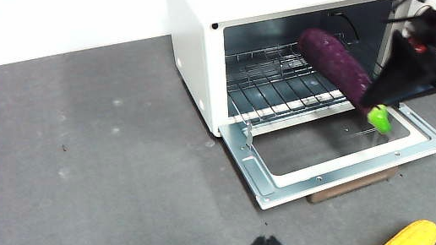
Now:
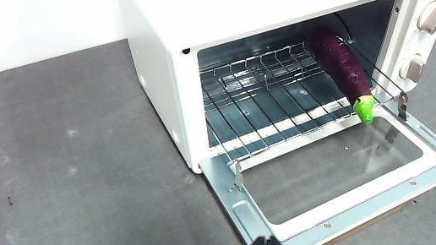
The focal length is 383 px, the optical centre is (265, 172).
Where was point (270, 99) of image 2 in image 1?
[286, 85]
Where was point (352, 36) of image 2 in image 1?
[359, 37]
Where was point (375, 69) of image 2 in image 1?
[376, 64]
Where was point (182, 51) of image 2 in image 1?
[212, 26]
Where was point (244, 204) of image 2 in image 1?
[252, 160]
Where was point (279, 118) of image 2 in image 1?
[291, 99]
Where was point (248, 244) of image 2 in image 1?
[252, 187]
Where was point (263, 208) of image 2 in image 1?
[269, 170]
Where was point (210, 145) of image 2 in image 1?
[229, 115]
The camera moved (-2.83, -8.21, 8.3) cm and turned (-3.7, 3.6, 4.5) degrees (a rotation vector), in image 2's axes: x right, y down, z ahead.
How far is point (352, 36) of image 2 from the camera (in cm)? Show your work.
Same point in image 1: (359, 37)
Lens distortion: small
With the camera's turn undone = (359, 37) rotated by (3.7, -3.6, -4.5) degrees = (324, 4)
Shift in y = 4 - 36 = -32 px
Pixels from centre = 4 - 172 = -168 px
Depth = (focal length * move down - pixels from centre * move ahead) / shift = (383 * (-8.21) - (-168) * 8.3) / (-32) = (-3144.43 - (-1394.4)) / (-32) = -1750.03 / (-32) = 54.7 cm
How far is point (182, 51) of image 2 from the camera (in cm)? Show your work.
Same point in image 1: (212, 26)
Lens distortion: small
With the camera's turn undone = (212, 26) rotated by (3.7, -3.6, -4.5) degrees = (173, 1)
Shift in y = 1 - 51 = -50 px
Pixels from centre = 1 - 172 = -171 px
Depth = (focal length * move down - pixels from centre * move ahead) / shift = (383 * (-8.21) - (-171) * 8.3) / (-50) = (-3144.43 - (-1419.3)) / (-50) = -1725.13 / (-50) = 34.5 cm
